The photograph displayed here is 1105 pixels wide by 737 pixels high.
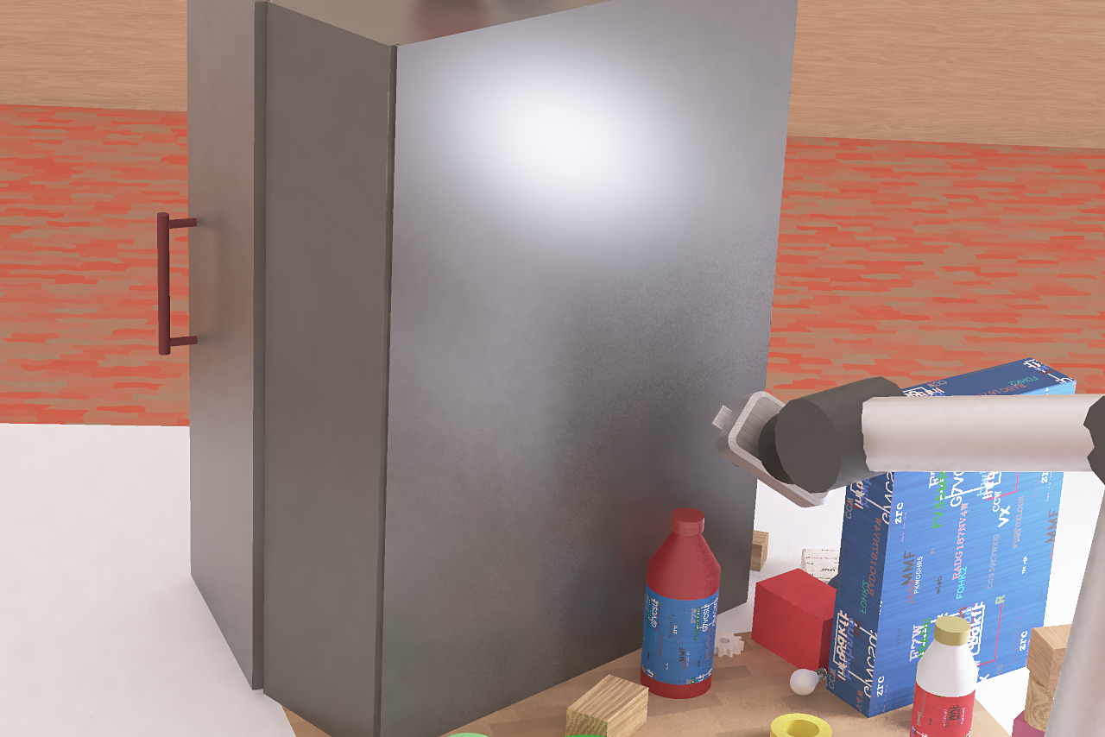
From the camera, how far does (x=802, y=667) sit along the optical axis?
8.217ft

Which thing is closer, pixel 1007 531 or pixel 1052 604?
pixel 1007 531

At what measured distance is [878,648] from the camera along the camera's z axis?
2405 mm

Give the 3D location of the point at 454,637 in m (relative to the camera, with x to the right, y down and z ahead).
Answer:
(-0.085, 0.232, 2.341)

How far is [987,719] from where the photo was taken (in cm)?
244.0

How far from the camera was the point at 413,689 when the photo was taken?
7.628 ft

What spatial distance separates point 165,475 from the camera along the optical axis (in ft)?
9.27

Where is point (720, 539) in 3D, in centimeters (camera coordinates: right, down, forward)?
(15.9, 16.2, 256.3)

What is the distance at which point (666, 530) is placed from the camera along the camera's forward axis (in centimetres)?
250.0

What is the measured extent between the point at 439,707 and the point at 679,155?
0.52 meters

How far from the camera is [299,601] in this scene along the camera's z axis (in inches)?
92.31

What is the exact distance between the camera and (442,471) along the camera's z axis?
2263 mm

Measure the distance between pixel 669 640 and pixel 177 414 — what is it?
2.19m

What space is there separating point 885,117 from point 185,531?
352.2 centimetres

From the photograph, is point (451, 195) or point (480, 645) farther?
point (480, 645)

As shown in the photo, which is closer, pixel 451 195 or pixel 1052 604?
pixel 451 195

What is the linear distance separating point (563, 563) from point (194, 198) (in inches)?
18.38

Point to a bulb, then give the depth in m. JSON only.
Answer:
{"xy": [806, 680], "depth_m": 2.451}
